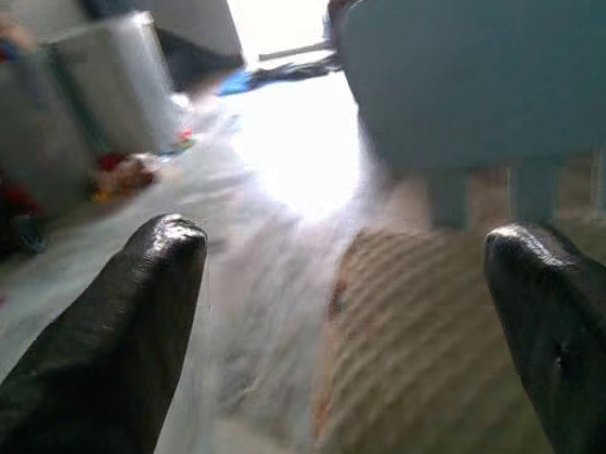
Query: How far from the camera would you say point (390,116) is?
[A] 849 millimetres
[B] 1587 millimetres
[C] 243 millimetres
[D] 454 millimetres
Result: D
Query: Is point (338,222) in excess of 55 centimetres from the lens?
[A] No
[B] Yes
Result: B
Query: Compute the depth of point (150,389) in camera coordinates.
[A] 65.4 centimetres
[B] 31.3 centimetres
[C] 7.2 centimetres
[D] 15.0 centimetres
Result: C
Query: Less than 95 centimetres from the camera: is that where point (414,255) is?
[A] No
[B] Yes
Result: B
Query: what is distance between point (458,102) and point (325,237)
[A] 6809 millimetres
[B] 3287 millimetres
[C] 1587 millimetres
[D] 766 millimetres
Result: D
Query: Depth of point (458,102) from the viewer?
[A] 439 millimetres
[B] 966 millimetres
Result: A
